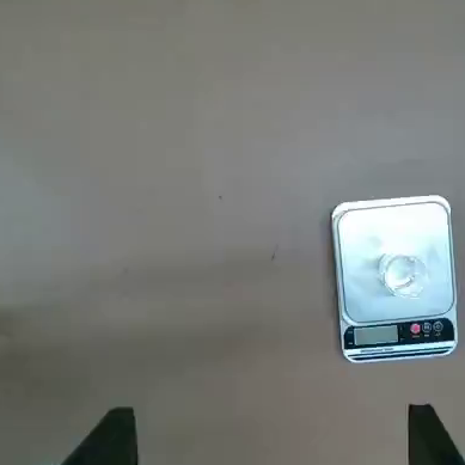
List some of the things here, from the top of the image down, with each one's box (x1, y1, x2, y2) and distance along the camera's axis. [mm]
1. silver digital scale: [332, 196, 458, 362], 567 mm
2. clear glass cup: [379, 253, 427, 298], 570 mm

